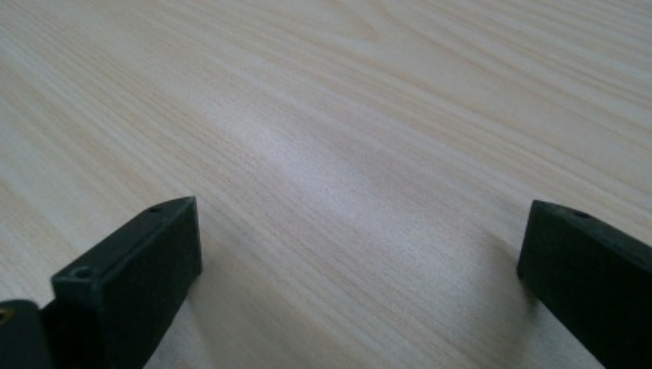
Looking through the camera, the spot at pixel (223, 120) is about 12 centimeters away.
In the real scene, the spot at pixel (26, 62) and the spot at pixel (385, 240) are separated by 16 centimeters, point to point.
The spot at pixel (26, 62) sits 14 centimeters from the camera.
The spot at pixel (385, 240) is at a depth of 10 centimeters.
